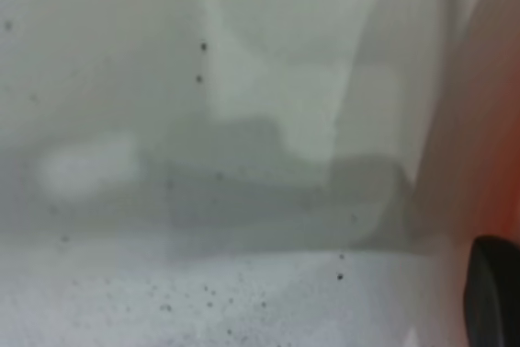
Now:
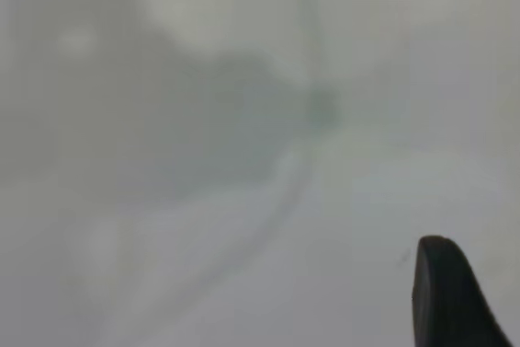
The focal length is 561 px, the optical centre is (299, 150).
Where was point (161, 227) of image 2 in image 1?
out of view
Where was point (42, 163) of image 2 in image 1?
out of view
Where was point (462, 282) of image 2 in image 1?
on the gripper
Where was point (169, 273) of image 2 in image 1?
out of view
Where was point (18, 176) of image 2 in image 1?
out of view
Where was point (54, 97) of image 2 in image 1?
out of view
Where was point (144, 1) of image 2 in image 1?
out of view
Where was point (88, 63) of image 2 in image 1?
out of view
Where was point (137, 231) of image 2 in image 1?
out of view
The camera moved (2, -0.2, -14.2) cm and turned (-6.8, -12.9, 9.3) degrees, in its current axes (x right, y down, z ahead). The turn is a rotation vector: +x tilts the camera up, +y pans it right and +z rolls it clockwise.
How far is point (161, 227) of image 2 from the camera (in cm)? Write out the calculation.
In image 1: out of view, so can't triangulate
Depth ≈ 24.5 cm
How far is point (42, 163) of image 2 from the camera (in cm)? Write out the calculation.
In image 1: out of view, so can't triangulate
Depth ≈ 22.2 cm
